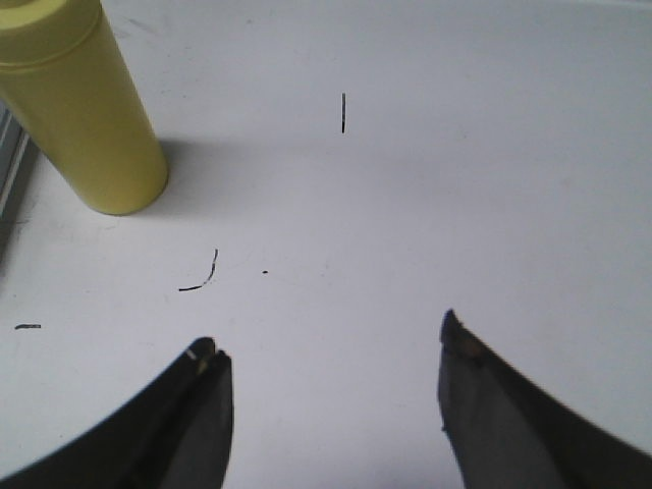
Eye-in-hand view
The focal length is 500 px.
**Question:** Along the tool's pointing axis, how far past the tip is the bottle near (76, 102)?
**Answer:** 15.3 centimeters

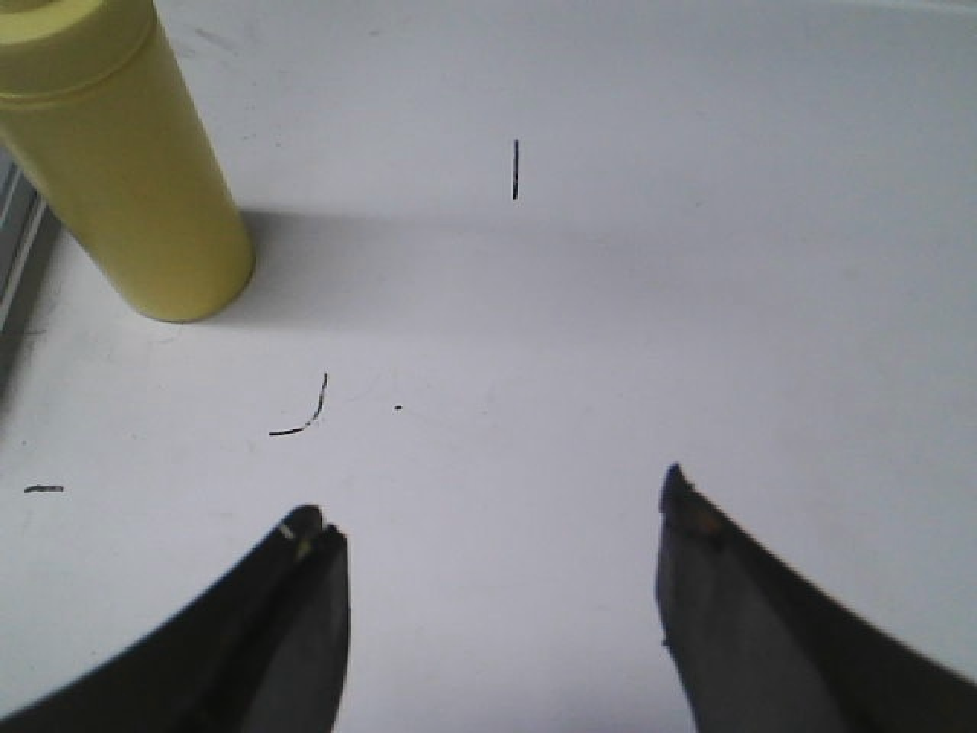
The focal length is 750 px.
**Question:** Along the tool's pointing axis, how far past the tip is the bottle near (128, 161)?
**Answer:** 15.8 centimeters

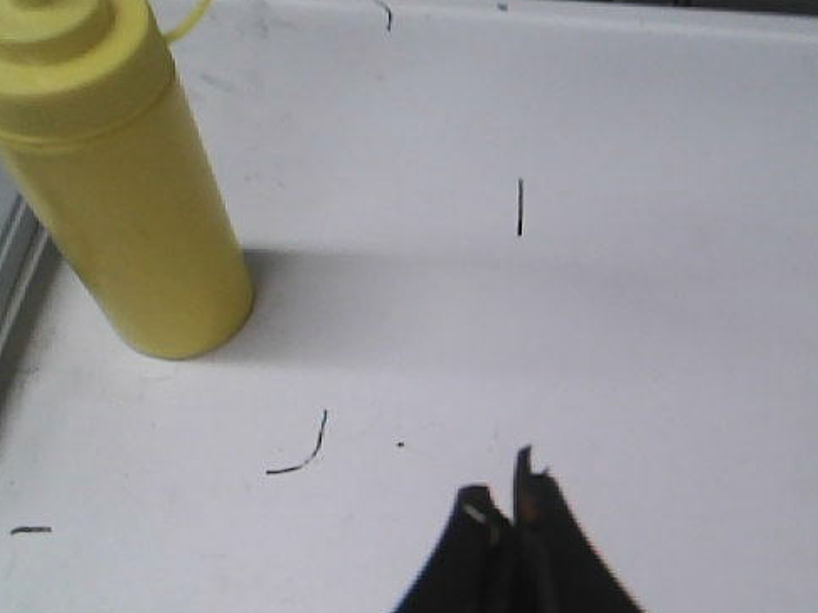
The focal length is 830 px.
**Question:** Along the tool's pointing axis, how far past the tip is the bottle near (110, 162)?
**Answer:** 16.5 centimeters

